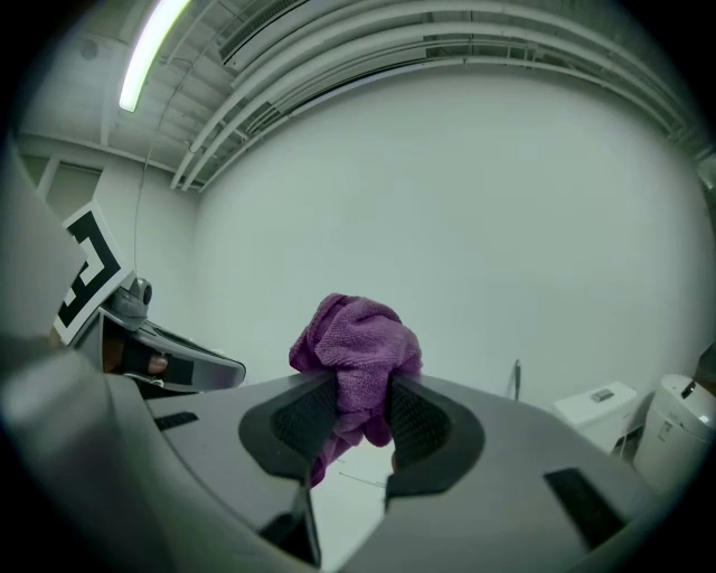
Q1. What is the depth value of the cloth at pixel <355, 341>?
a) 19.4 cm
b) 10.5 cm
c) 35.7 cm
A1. b)

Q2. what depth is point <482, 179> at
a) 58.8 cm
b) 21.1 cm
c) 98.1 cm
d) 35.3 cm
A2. a)

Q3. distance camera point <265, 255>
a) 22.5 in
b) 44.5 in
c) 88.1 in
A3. b)

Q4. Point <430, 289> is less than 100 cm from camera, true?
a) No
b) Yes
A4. b)

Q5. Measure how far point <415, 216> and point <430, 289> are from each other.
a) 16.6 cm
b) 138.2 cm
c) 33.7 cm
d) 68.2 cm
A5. c)

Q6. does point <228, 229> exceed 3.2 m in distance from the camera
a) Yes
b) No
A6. b)

